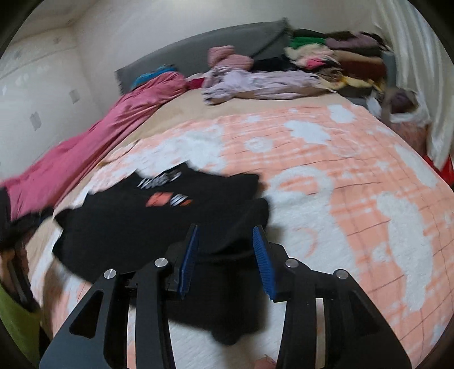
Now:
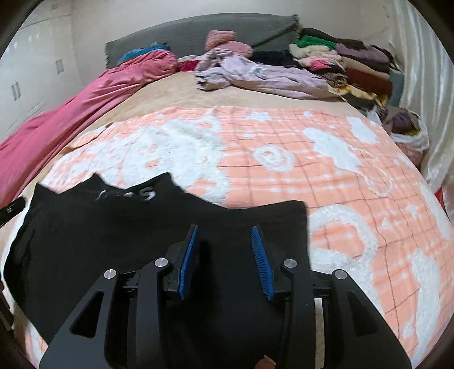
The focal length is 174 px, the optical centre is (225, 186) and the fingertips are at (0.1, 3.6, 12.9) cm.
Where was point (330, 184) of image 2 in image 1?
[298, 154]
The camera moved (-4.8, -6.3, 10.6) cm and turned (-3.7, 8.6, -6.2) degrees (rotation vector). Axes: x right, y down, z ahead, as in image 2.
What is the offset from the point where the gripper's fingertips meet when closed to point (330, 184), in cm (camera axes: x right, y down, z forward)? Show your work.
Match in image 1: (298, 154)
Lens distortion: too large to triangulate
Depth ≈ 20.6 cm
Right of the camera ≈ 14.3 cm
Down from the camera ≈ -0.3 cm
From the fingertips = (right, down, depth) − fingertips = (14.3, -0.3, 20.6) − (0.1, 3.6, 12.9) = (14.2, -3.9, 7.7) cm
Is that point where the fingertips would close? no
